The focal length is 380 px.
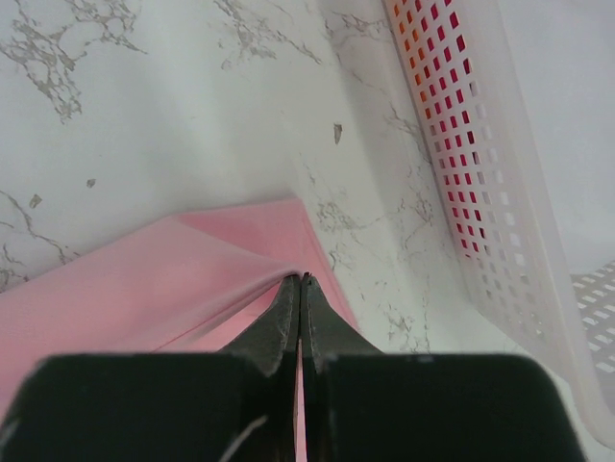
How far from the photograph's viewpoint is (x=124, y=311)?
187mm

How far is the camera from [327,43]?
231 mm

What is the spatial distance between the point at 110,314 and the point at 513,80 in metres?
0.206

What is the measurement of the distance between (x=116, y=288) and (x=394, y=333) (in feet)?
0.558

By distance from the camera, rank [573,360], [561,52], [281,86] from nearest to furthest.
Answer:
[573,360]
[281,86]
[561,52]

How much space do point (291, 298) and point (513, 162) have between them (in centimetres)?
10.0

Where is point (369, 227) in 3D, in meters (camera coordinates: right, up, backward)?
(0.041, 0.003, -0.242)

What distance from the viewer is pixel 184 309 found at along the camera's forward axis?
187mm

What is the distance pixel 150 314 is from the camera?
0.187m

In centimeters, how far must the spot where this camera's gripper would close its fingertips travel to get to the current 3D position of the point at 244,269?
5.1

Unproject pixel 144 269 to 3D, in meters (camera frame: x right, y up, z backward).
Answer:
(-0.082, -0.019, -0.191)

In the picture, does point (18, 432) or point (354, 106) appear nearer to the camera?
point (18, 432)

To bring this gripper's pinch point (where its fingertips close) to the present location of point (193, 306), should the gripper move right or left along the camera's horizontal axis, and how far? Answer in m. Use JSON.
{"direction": "left", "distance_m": 0.054}

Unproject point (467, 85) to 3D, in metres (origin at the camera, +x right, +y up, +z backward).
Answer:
(0.075, 0.068, -0.173)

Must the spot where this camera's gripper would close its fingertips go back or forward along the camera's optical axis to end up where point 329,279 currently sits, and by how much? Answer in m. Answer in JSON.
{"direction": "forward", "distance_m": 0.084}

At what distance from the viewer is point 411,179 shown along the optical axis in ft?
0.820

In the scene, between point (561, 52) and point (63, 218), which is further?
point (561, 52)

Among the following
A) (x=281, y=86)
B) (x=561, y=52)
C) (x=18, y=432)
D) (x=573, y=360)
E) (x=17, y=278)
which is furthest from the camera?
(x=561, y=52)

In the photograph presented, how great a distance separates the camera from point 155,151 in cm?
20.4

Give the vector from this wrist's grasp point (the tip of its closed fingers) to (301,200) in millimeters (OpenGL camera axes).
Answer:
(-1, 40, -79)

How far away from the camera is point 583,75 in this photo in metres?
0.286

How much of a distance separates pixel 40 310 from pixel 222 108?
14.0cm

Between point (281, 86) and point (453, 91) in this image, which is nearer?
point (453, 91)

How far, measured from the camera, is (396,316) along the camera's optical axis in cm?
24.9

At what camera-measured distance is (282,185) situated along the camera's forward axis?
8.84 inches

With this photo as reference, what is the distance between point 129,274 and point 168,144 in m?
0.073

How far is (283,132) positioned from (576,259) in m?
0.244
